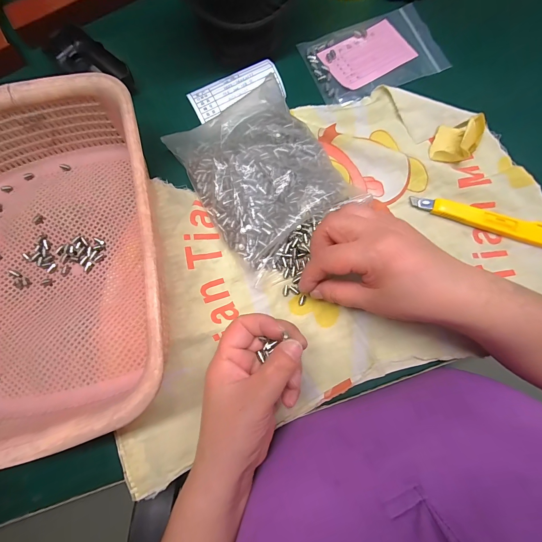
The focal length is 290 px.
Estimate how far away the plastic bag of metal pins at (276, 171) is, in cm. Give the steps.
Opposite edges: (170, 134), (297, 293)
Actual span ≈ 19.9 cm
Span in pixels = √((297 − 170)² + (293 − 134)²) = 203 px
Depth = focal length × actual span / span in pixels = 290 × 19.9 / 203 = 28.4 cm
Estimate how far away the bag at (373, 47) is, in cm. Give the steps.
Opposite edges: (313, 78), (431, 34)
Actual span ≈ 14.6 cm
Span in pixels = √((431 − 313)² + (78 − 34)²) = 126 px
Depth = focal length × actual span / span in pixels = 290 × 14.6 / 126 = 33.6 cm
